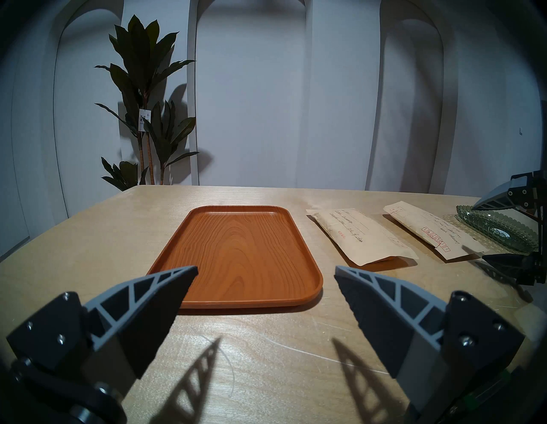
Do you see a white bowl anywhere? No.
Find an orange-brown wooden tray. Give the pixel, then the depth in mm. [236, 257], 242mm
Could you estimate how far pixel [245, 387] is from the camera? Roughly 112mm.
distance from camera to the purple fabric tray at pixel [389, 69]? Not visible.
